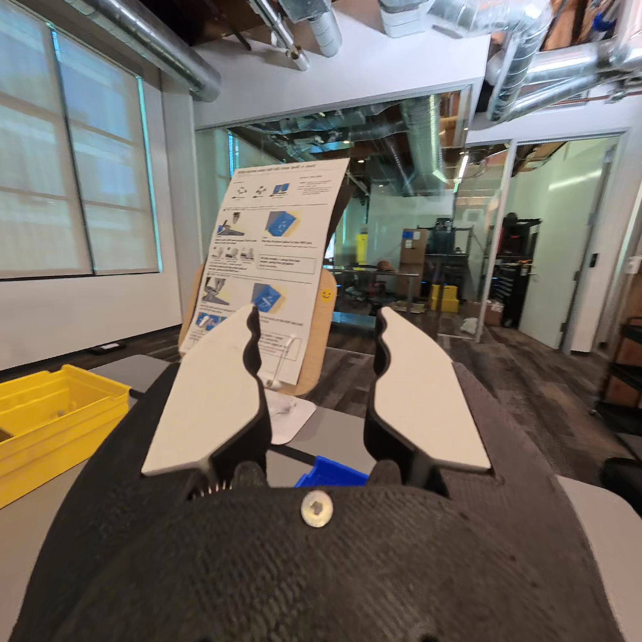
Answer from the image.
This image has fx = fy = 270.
Comparing the blue bin at 330,474 with the wooden stand at 321,322, the nearer to the camera is the blue bin.
Between the spot at pixel 606,253 and the wooden stand at 321,322, the distance is 13 feet.
Measured in 3D, the distance from the blue bin at 330,474 to the spot at pixel 46,162 is 11 feet.
The depth of the spot at pixel 606,253 is 10 feet.
Seen from the camera, the spot at pixel 46,162 lies at a depth of 8 feet.
In the real scene, the spot at pixel 31,106 and the spot at pixel 374,392 are separated by 12 feet, point to point.
The spot at pixel 536,182 sits 14 feet from the camera.
Of the two, the spot at pixel 393,97 and the spot at pixel 405,384, the farther is the spot at pixel 393,97.
